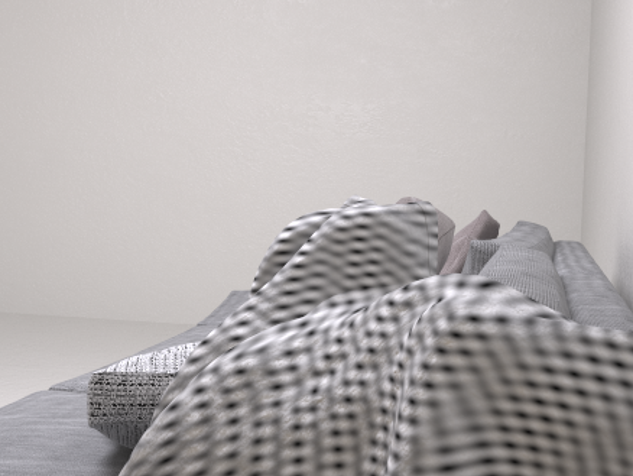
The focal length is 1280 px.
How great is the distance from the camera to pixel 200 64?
23.9 feet

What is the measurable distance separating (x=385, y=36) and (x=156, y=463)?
6259mm

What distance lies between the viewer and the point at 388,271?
1.12 meters

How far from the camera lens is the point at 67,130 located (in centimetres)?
745

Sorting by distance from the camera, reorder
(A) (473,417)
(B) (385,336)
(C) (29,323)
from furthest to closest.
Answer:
1. (C) (29,323)
2. (B) (385,336)
3. (A) (473,417)

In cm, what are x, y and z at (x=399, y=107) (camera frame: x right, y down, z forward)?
(46, -73, 710)

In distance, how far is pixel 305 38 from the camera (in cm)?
718

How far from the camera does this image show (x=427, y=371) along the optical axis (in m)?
0.86

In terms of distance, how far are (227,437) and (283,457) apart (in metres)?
0.06

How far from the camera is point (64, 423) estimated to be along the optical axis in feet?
6.55

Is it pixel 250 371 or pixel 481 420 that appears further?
pixel 250 371

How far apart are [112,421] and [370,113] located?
18.3 feet

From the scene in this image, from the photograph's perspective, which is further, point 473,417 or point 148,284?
point 148,284

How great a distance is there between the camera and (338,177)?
23.6 feet

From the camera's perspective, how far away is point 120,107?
24.2ft

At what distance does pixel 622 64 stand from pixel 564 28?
324 centimetres

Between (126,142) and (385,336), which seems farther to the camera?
(126,142)

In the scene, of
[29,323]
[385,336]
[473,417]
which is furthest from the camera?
[29,323]

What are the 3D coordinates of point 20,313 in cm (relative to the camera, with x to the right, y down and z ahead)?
(-172, 44, 754)

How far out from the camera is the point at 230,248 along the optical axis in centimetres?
730

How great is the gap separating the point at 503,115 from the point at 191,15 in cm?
187

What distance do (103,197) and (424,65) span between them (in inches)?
78.6

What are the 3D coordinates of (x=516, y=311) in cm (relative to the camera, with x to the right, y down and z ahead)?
(14, 5, 89)
